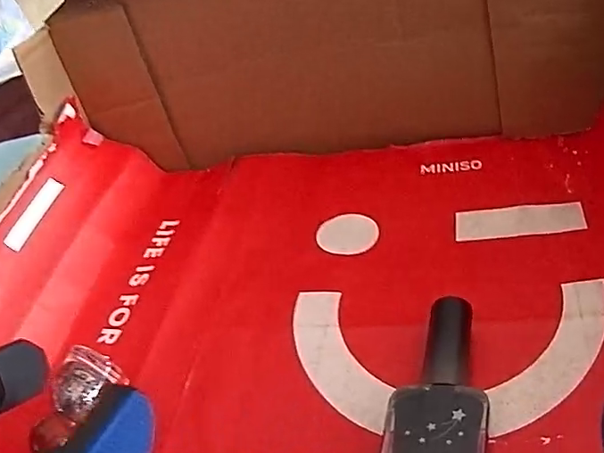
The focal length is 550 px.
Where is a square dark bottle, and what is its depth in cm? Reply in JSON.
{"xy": [435, 424], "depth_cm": 16.8}
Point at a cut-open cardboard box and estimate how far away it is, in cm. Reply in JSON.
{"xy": [490, 21], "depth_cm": 27.3}
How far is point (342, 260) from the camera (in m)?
0.27
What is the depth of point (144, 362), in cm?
23.6
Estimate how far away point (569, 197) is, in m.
0.27
